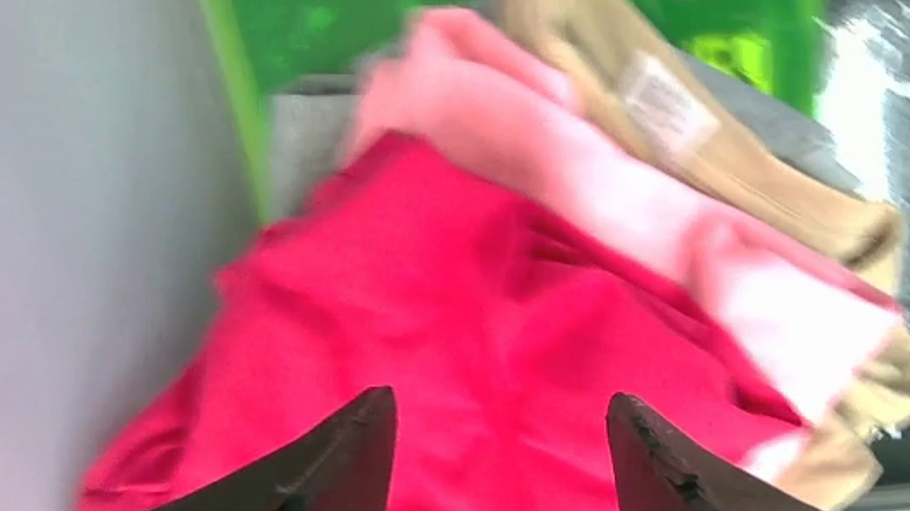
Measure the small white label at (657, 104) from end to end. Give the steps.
Actual span ≈ 3.2 cm
Opposite edges: (626, 73), (696, 143)
Apparent span = sqrt((696 - 626)^2 + (143 - 73)^2) = 99 px
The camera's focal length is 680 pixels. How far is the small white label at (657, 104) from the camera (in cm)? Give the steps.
Depth = focal length * actual span / apparent span = 680 * 3.2 / 99 = 22.0 cm
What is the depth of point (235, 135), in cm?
31.0
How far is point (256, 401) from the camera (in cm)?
22.6
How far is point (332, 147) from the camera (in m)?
0.259
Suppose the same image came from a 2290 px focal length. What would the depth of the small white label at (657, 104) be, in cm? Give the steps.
Depth = focal length * actual span / apparent span = 2290 * 3.2 / 99 = 74.0 cm
